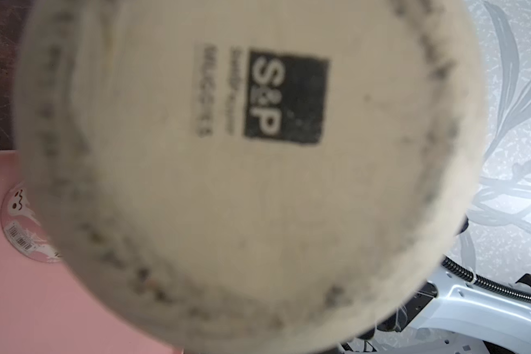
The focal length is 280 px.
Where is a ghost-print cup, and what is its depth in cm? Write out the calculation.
Pixel: (25, 234)
Endpoints: (6, 194), (40, 261)
Apparent size = sqrt((40 - 6)^2 + (261 - 194)^2) = 75 px
Physical size: about 6.2 cm
Distance from the camera = focal length * physical size / apparent size = 280 * 6.2 / 75 = 23.1 cm
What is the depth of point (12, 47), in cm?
30.9
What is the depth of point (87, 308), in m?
0.270
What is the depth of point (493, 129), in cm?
62.7
